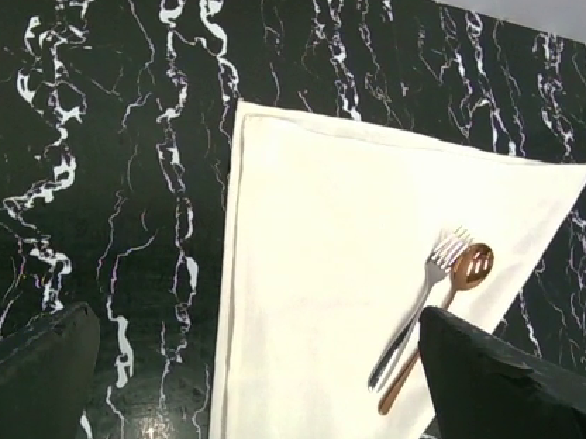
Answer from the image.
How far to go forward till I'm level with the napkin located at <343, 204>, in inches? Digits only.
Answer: 11.3
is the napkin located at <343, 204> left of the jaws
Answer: No.
